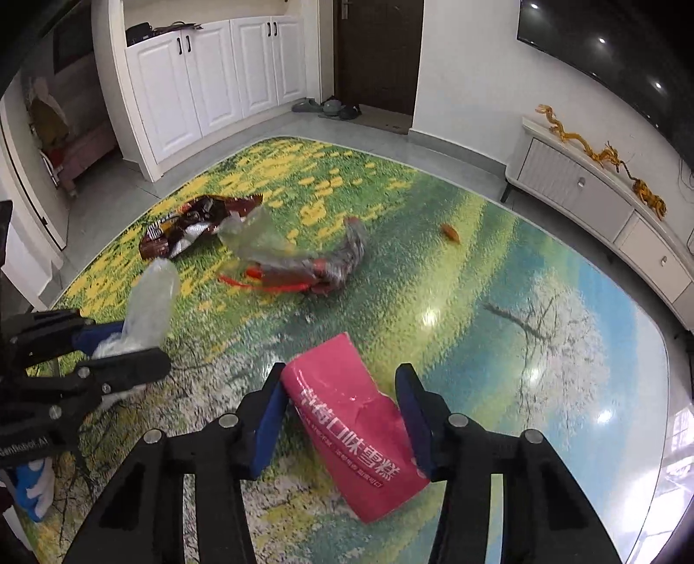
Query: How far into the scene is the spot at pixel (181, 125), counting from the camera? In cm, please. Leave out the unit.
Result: 113.9
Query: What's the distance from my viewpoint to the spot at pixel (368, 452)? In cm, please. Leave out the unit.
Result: 8.6
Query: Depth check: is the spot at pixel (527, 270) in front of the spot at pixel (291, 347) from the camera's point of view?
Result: no
